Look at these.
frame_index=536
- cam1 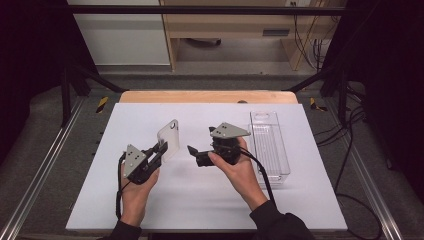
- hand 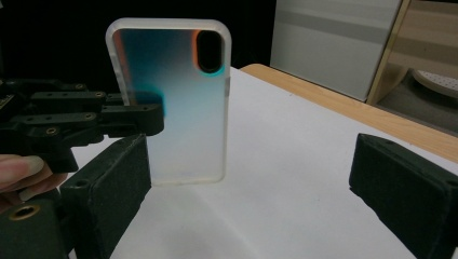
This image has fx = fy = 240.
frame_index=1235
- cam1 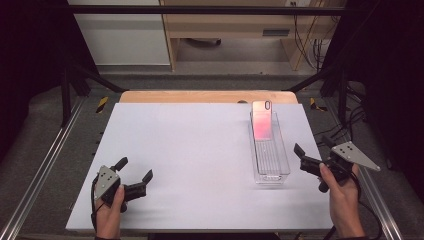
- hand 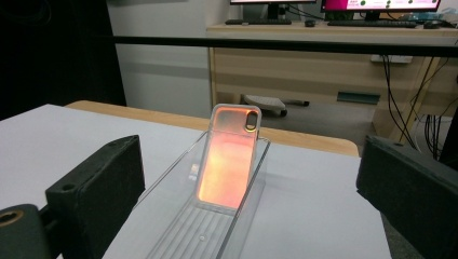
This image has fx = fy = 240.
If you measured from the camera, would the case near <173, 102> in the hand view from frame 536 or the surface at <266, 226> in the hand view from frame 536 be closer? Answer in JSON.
{"estimate": "case near <173, 102> in the hand view from frame 536"}

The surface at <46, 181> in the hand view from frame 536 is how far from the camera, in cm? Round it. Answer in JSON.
{"estimate_cm": 17}

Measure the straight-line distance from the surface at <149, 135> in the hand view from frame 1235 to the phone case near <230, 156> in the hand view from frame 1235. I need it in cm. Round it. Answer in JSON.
{"estimate_cm": 24}

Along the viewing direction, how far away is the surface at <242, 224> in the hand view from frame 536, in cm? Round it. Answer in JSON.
{"estimate_cm": 25}

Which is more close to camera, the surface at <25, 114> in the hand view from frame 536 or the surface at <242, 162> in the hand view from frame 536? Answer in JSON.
{"estimate": "surface at <25, 114> in the hand view from frame 536"}

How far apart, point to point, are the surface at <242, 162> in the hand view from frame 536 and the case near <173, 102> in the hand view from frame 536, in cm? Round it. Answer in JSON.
{"estimate_cm": 18}

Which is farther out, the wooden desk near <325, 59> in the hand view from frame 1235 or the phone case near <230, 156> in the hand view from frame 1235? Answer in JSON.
{"estimate": "wooden desk"}

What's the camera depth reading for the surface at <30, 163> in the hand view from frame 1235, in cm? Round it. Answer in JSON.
{"estimate_cm": 41}

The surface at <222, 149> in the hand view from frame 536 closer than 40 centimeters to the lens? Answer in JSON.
{"estimate": true}

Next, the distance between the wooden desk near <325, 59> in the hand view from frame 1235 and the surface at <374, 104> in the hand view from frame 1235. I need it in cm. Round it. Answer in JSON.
{"estimate_cm": 37}

